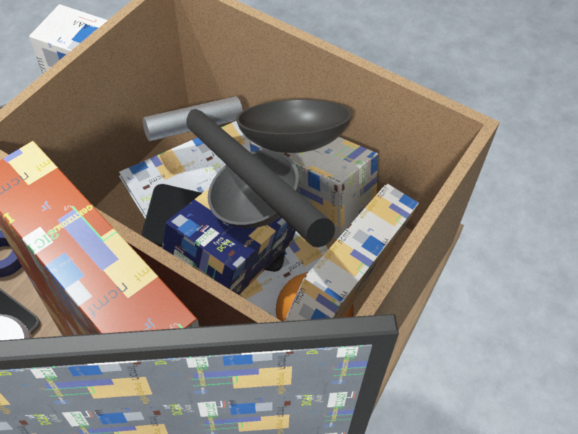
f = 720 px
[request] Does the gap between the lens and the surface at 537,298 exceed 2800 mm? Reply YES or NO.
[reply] NO
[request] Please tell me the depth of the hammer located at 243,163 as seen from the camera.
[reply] approximately 657 mm
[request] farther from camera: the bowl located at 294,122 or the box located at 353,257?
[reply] the bowl
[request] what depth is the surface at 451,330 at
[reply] approximately 1806 mm
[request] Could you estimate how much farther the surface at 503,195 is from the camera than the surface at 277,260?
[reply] approximately 1253 mm
